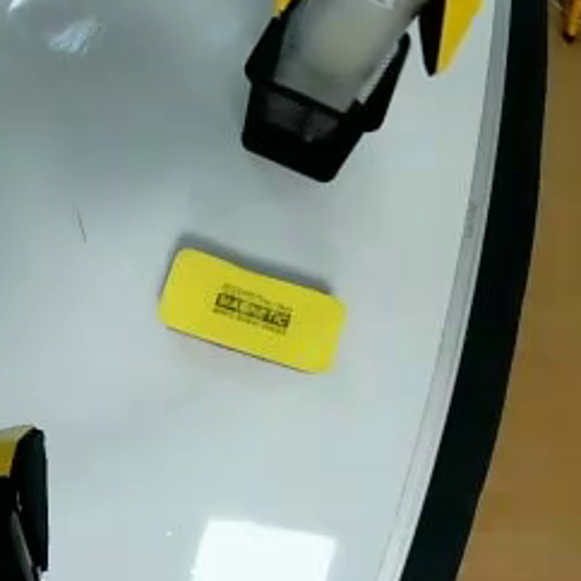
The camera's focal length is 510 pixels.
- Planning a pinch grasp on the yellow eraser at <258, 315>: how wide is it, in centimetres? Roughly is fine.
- 5 centimetres
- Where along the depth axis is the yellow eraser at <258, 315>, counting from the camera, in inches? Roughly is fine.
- 12 inches
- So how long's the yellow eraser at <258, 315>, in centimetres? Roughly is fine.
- 11 centimetres
